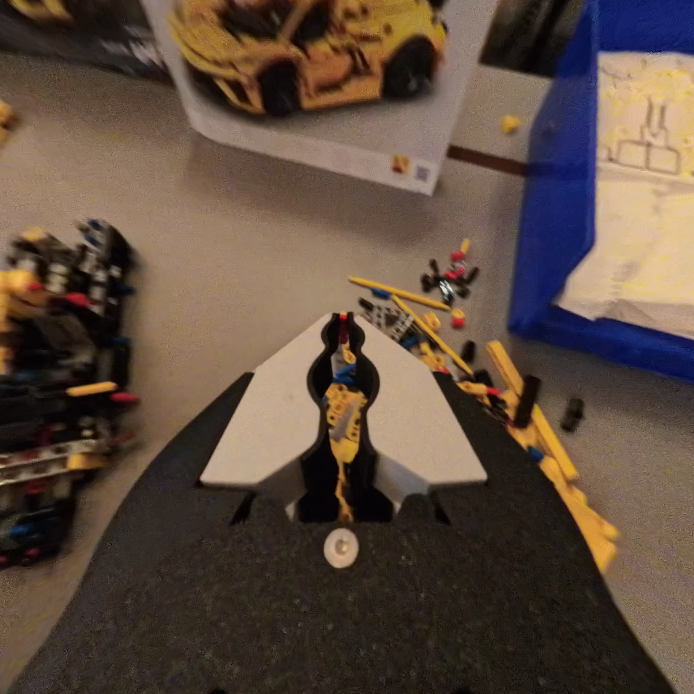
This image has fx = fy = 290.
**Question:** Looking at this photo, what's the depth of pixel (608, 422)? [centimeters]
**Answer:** 20.8

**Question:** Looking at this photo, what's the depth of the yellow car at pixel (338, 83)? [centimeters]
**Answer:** 23.7

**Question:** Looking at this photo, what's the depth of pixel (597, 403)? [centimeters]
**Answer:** 21.3

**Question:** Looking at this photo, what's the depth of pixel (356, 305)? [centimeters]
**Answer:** 24.3

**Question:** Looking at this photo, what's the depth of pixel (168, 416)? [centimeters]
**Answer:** 20.9

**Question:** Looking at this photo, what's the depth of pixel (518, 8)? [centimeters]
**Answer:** 169.4

